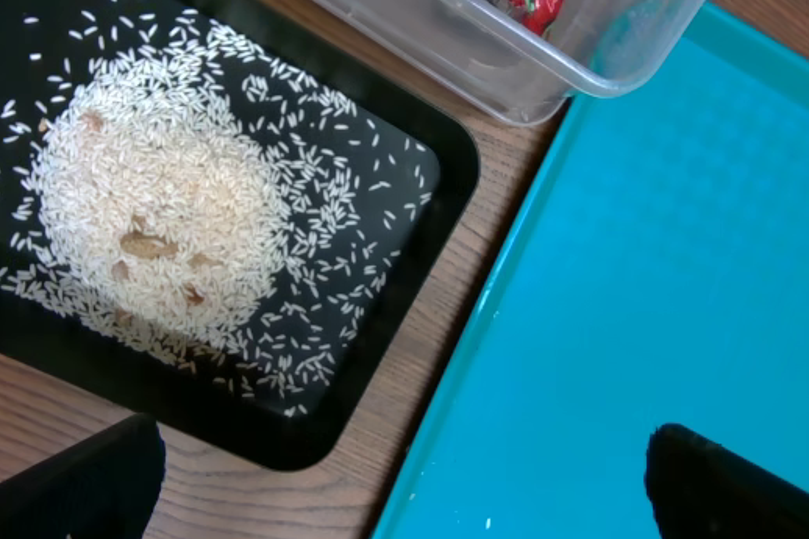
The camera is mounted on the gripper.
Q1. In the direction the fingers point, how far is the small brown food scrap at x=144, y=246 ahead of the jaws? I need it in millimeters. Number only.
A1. 159

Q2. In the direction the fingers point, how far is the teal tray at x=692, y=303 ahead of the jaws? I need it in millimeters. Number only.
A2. 190

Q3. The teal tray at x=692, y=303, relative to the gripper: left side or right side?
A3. right

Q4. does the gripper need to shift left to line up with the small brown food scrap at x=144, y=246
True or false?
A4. true

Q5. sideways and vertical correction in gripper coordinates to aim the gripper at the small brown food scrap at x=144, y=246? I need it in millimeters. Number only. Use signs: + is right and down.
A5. -131, 31

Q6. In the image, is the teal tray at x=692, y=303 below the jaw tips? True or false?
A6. false

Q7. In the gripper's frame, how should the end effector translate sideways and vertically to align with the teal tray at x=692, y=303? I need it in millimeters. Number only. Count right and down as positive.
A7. 170, 82

